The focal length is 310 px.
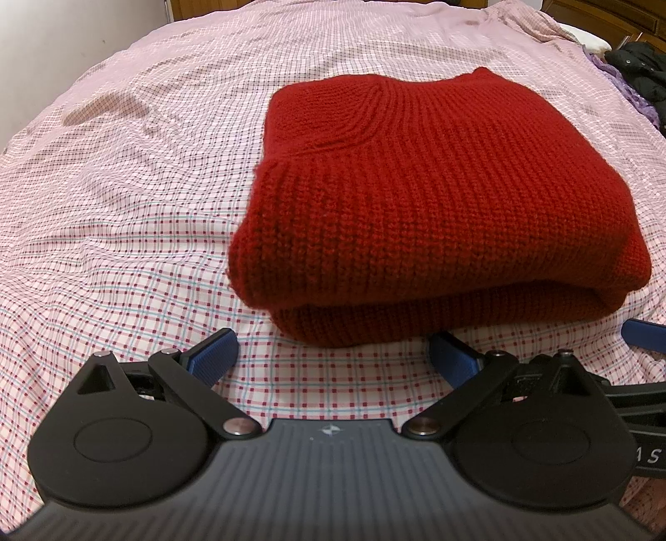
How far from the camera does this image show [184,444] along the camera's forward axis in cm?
5.2

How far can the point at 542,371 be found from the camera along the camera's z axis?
0.080m

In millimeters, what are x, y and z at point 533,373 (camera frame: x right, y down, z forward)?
(65, 37, 82)

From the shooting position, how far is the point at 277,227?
0.093m

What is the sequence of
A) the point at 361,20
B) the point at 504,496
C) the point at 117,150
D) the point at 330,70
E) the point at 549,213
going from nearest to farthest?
the point at 504,496
the point at 549,213
the point at 117,150
the point at 330,70
the point at 361,20

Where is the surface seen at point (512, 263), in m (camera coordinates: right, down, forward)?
(0.064, 0.000, 0.098)

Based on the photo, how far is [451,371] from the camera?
113 millimetres

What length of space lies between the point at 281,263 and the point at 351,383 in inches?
2.84

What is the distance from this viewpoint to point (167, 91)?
34.5cm

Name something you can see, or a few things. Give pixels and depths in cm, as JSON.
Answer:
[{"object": "bedsheet", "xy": [124, 207], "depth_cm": 20.6}]

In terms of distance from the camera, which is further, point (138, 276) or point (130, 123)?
point (130, 123)

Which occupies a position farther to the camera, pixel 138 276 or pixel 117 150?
pixel 117 150

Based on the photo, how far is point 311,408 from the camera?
129 millimetres

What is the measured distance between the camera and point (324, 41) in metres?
0.476

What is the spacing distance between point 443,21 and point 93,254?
37.88 inches

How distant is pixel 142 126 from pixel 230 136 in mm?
147

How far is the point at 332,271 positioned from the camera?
0.095 m

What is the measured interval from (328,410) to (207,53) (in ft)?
2.160
